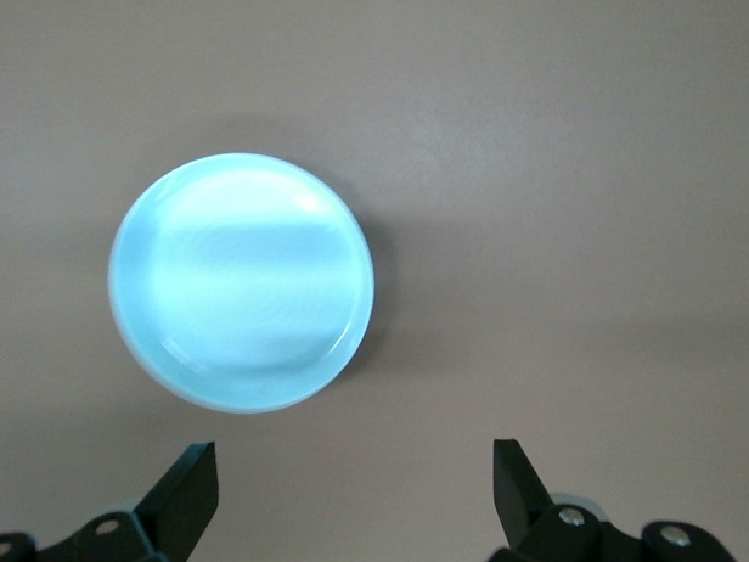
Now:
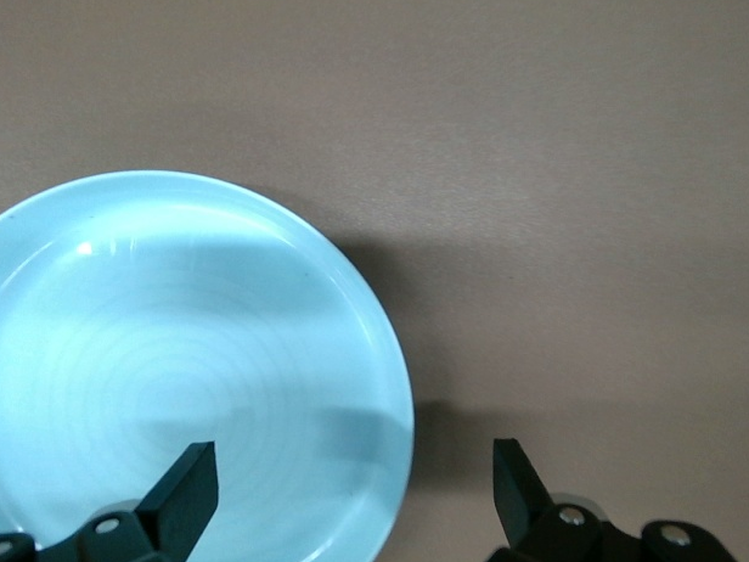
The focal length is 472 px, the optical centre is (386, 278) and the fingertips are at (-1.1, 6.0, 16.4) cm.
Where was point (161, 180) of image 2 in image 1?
[244, 161]
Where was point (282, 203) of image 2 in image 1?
[320, 178]
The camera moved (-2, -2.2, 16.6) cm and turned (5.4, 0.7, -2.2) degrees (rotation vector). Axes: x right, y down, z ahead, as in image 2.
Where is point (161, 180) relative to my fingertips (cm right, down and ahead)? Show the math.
In image 1: (244, 161)
Lens distortion: small
Without the rotation = (244, 161) rotated by (-5.4, -0.7, 2.2) degrees = (244, 202)
Shift in x = 244 - 161 = 83 px
Pixels from centre = 244 - 386 = -142 px
Depth = (focal length × move right - pixels from centre × move ahead) / shift = (472 × (-2) - (-142) × 16.6) / 83 = (-944 - (-2357.2)) / 83 = 1413.2 / 83 = 17.0 cm
Right of the camera = (x - centre x) × depth / focal length = (161 - 386) × 17.0 / 472 = -8.1 cm
Down from the camera = (y - centre y) × depth / focal length = (180 - 278) × 17.0 / 472 = -3.5 cm
Offset = (right, down, depth) - fingertips = (-8.1, -3.5, 17.0) - (-1.1, 6.0, 16.4) = (-7.0, -9.5, 0.6) cm
Between the fingers? no
